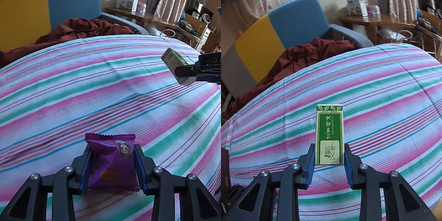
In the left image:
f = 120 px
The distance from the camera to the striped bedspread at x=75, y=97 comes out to 0.171 m.
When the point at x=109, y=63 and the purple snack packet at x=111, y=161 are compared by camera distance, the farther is the point at x=109, y=63.
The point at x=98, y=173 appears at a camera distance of 0.089 m.
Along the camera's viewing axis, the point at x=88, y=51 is 0.255 m out.
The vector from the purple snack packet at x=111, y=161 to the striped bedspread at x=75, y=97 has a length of 0.116 m.
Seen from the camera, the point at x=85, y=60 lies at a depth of 0.232 m.
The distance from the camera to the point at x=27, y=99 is 0.159 m.
